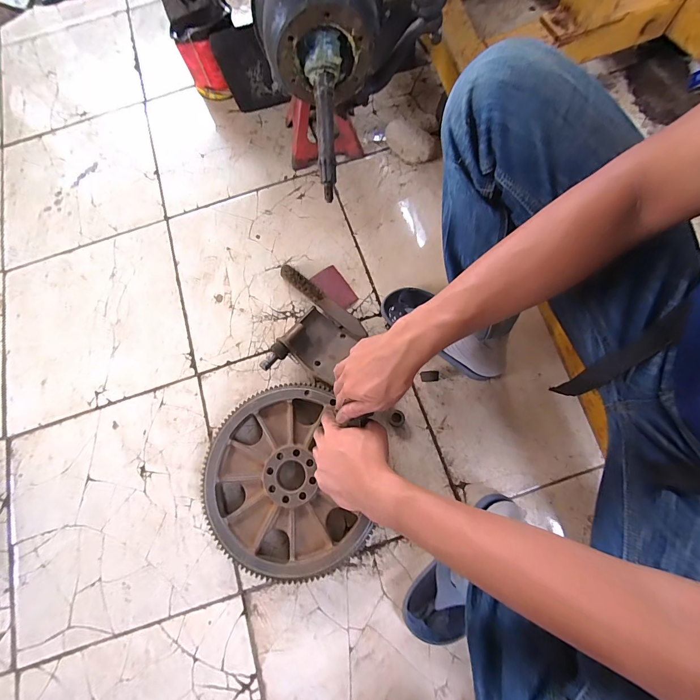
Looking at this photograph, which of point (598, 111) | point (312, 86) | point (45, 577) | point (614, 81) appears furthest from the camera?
point (614, 81)

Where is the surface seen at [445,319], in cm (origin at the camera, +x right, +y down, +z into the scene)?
(9.2, -2.9, 33.5)

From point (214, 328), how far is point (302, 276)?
0.718 feet

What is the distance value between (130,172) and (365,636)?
112.2cm

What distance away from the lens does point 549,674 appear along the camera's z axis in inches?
10.42

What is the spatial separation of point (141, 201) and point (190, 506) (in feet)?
2.335

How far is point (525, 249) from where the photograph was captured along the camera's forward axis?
30.0 cm

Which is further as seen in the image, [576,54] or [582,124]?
[576,54]

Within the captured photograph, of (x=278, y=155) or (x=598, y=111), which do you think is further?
(x=278, y=155)

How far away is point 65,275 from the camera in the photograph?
0.795m

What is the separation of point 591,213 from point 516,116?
12.5cm

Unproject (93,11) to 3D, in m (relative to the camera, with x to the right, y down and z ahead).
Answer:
(-0.768, -1.014, 1.042)

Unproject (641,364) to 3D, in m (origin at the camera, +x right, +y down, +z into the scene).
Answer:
(0.309, 0.015, 0.368)

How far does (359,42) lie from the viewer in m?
0.501

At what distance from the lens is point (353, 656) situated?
0.568 metres

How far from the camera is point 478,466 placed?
63.5 cm

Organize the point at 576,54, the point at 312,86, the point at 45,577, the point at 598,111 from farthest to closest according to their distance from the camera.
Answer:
the point at 576,54 → the point at 45,577 → the point at 312,86 → the point at 598,111

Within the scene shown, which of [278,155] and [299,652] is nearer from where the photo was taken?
[299,652]

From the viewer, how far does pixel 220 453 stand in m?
0.630

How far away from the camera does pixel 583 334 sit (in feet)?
1.383

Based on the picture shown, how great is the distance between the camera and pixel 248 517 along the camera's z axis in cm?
60.2

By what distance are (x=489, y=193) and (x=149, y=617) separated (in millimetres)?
839

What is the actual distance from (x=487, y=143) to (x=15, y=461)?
3.156 feet
